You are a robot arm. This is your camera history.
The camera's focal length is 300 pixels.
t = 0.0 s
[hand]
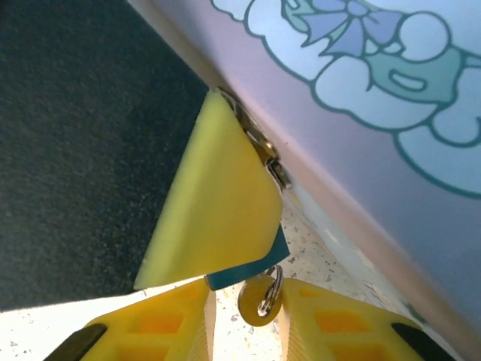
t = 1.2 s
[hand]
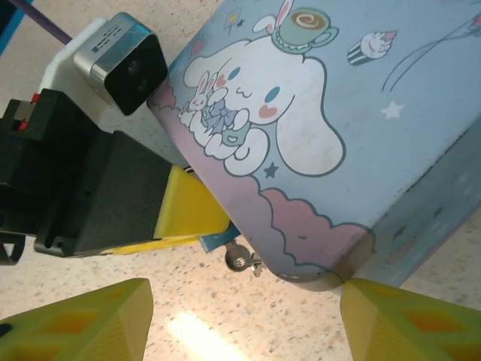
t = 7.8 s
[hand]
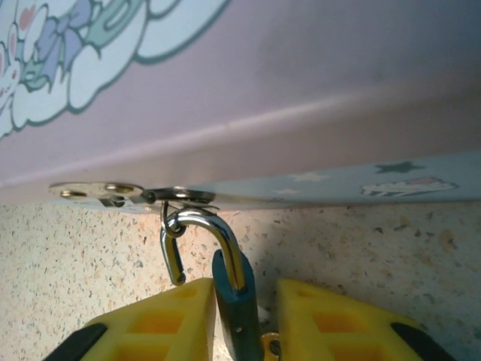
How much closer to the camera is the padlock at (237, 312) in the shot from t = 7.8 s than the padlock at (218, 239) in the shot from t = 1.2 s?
7.5 cm
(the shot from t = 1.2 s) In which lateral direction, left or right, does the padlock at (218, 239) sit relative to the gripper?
Left
